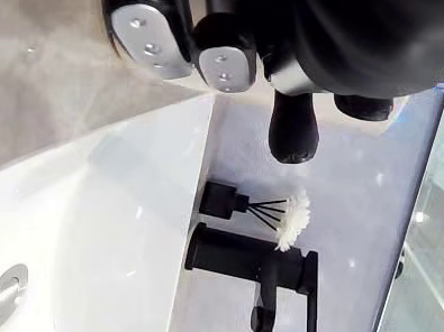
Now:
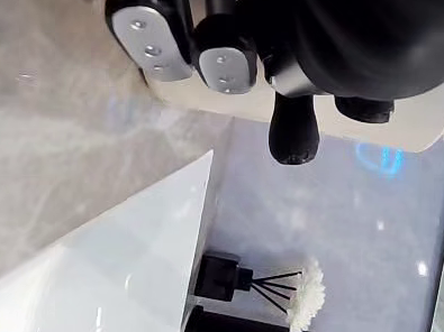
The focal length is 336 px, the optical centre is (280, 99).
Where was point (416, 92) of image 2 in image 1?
on the gripper
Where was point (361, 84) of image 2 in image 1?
on the gripper
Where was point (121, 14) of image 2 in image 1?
on the gripper
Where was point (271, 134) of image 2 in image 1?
on the gripper
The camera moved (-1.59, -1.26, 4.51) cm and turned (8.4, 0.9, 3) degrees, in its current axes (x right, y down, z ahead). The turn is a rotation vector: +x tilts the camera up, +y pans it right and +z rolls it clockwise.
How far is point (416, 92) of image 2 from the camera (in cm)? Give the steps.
In image 1: it moves with the camera, so can't triangulate
Depth ≈ 7.7 cm
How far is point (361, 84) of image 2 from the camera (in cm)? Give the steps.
In image 1: it moves with the camera, so can't triangulate
Depth ≈ 7.5 cm
